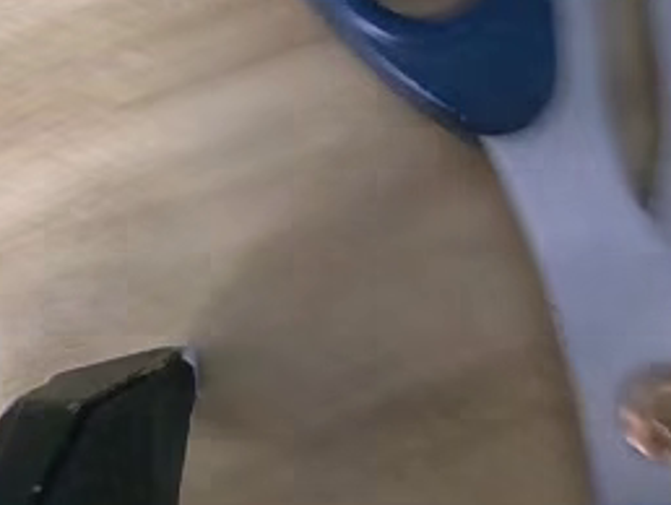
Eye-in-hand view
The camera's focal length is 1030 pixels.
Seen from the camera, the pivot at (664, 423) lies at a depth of 95 millimetres.
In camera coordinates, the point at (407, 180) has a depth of 105 millimetres.
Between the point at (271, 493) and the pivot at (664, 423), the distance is 40 millimetres.
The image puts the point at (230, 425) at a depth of 107 millimetres.
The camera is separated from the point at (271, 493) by 106 millimetres.
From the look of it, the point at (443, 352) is 104 millimetres from the camera.
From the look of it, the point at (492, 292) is 103 millimetres from the camera.
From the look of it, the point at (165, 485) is 91 millimetres from the camera.
